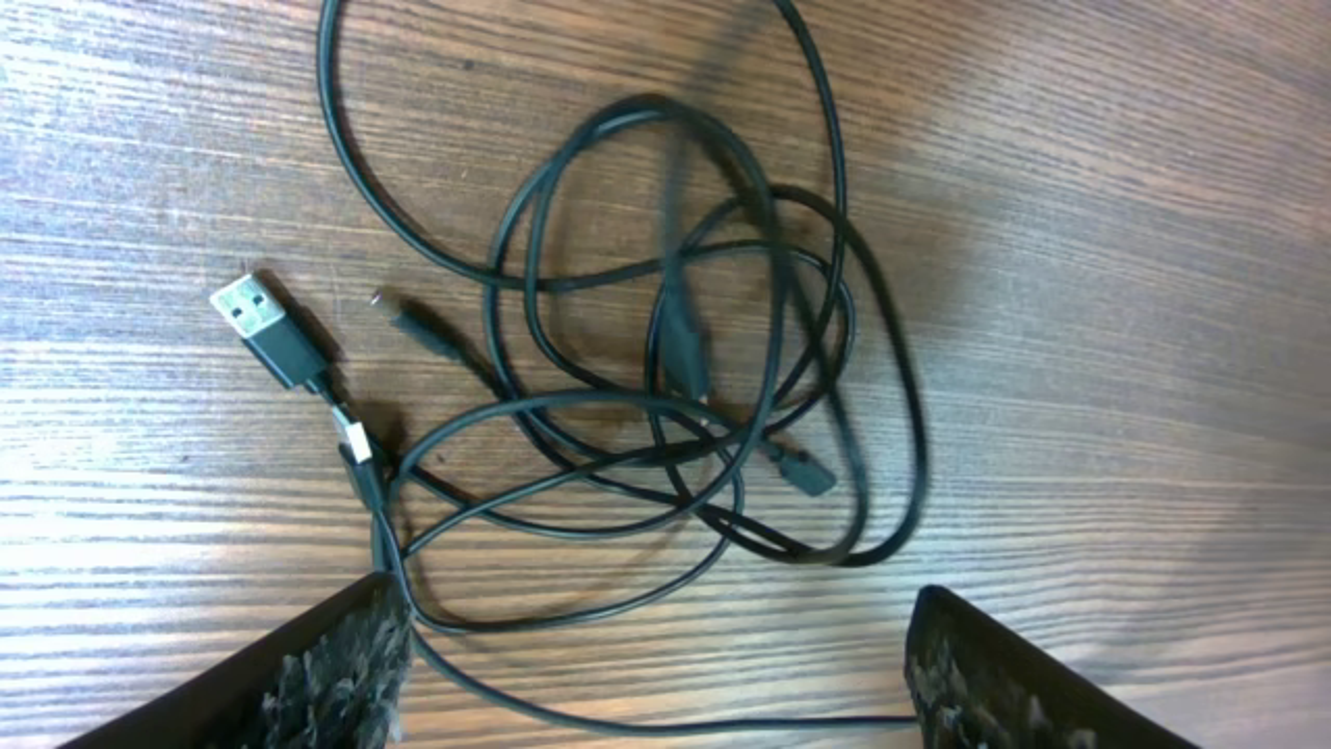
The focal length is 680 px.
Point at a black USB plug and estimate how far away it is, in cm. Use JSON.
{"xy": [271, 331], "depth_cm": 17.0}
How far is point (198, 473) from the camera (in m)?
0.185
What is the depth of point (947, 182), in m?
0.221
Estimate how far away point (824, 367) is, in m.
0.235
